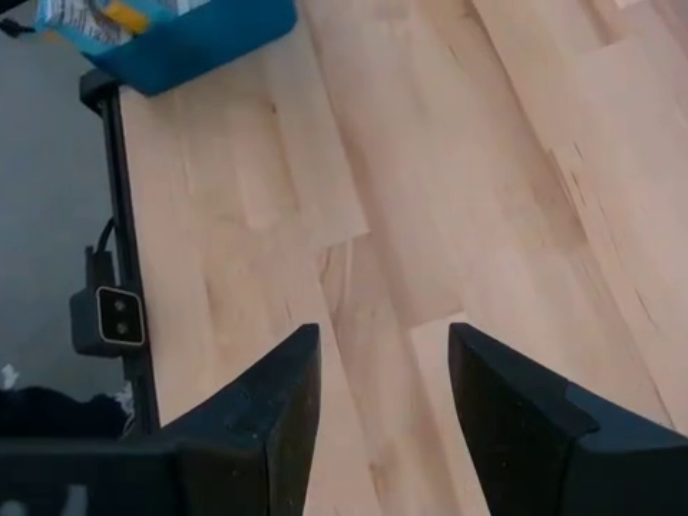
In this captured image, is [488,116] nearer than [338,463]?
No

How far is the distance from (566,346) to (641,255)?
7.7 cm

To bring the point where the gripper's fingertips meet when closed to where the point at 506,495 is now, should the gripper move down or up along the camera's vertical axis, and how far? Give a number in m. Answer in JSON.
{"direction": "down", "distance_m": 0.021}

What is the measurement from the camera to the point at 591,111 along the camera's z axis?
33.6 centimetres

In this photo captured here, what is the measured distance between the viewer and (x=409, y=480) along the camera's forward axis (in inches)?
11.69

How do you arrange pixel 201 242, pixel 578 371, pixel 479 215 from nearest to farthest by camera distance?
1. pixel 578 371
2. pixel 479 215
3. pixel 201 242

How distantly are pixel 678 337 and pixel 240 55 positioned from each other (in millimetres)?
411

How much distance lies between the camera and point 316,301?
1.141 ft

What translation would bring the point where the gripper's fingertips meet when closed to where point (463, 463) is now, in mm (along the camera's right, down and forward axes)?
(65, 111, 183)

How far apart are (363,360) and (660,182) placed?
235 millimetres

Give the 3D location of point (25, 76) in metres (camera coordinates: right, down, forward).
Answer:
(-1.157, -0.657, 1.680)

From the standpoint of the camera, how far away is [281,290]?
14.06 inches

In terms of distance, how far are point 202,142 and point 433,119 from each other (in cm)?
20.3

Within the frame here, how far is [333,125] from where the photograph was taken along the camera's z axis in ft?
1.272

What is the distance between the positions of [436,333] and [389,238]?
0.255 feet

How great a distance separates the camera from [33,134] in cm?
158.6

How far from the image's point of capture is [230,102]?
0.422 meters

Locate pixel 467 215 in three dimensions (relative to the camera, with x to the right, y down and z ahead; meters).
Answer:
(0.090, -0.031, 0.337)

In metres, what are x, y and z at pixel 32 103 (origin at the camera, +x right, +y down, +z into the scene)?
(-1.099, -0.543, 1.632)

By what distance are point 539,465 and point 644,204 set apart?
0.997ft

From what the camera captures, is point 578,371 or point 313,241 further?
point 313,241

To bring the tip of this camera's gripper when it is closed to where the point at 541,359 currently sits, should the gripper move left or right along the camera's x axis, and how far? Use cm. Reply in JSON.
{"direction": "right", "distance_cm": 11.6}

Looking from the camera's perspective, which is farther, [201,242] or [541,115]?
[201,242]

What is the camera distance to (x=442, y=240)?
0.337 metres

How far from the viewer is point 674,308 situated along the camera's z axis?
0.942 ft

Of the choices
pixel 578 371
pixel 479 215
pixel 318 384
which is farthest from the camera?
pixel 479 215

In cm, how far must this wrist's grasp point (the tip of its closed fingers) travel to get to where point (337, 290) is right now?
23.8
